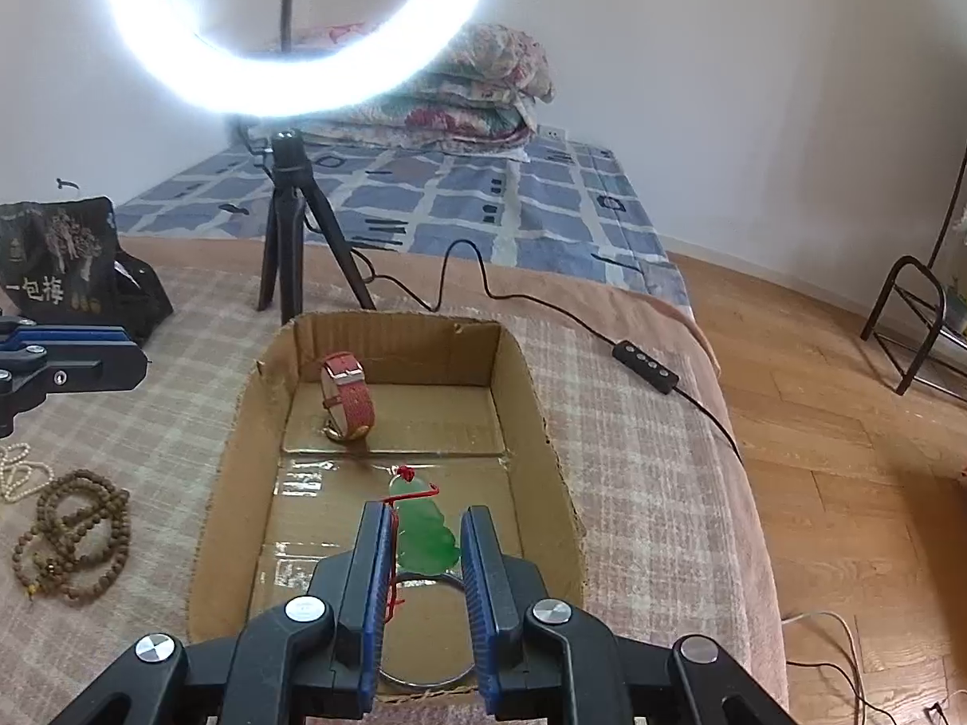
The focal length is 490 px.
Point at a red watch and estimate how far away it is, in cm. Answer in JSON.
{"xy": [345, 392], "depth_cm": 29.7}
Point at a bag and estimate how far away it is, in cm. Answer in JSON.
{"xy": [62, 266], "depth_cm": 39.3}
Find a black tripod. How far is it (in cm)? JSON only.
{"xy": [296, 195], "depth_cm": 35.1}
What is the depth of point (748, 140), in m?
1.19
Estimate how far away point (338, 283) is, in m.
0.52
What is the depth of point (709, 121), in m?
1.20
